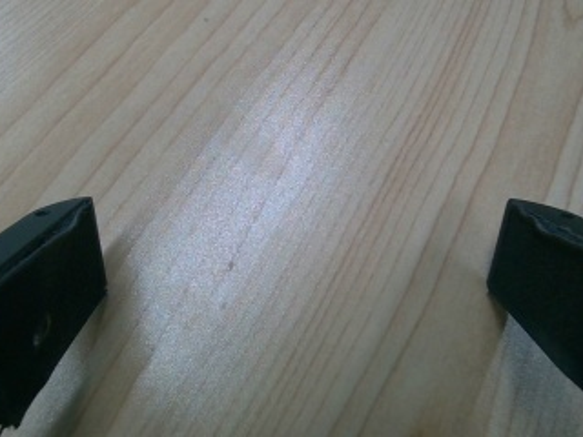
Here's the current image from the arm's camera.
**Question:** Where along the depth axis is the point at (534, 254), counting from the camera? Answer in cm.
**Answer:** I'd say 7.7 centimetres.

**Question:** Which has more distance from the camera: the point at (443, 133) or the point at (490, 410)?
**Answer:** The point at (443, 133) lies farther out.

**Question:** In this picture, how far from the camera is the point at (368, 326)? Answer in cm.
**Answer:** That's 9.4 centimetres.

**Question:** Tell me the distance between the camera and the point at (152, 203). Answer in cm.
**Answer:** 10.3 centimetres.

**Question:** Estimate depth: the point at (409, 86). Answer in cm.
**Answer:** Roughly 12.3 centimetres.

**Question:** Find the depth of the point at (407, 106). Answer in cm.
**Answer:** It's roughly 12.0 centimetres from the lens.

